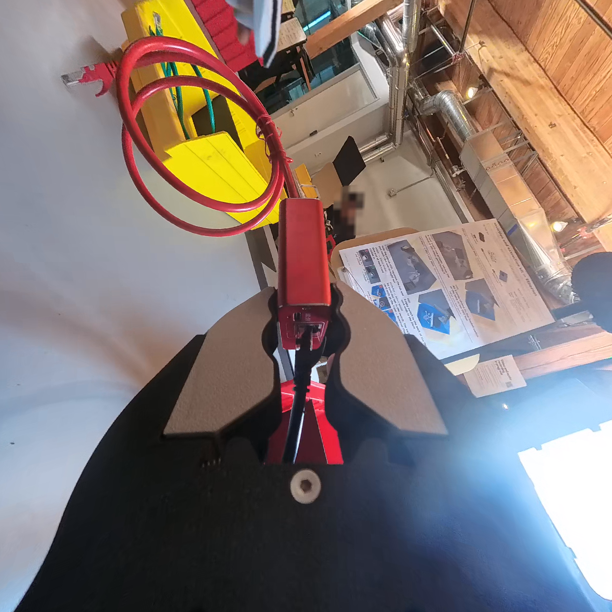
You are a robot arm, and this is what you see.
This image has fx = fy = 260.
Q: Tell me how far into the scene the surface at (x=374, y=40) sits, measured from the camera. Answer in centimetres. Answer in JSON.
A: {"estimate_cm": 414.0}
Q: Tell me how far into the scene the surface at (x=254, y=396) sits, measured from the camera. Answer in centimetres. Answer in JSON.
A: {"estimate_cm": 7.1}
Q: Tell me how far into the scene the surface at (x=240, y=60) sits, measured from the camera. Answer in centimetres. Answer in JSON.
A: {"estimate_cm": 74.2}
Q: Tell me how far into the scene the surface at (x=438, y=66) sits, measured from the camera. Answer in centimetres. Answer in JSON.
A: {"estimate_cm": 374.4}
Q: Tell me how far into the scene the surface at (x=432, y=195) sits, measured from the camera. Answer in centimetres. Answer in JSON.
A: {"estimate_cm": 467.1}
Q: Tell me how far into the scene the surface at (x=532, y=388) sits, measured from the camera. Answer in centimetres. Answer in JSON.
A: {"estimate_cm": 224.5}
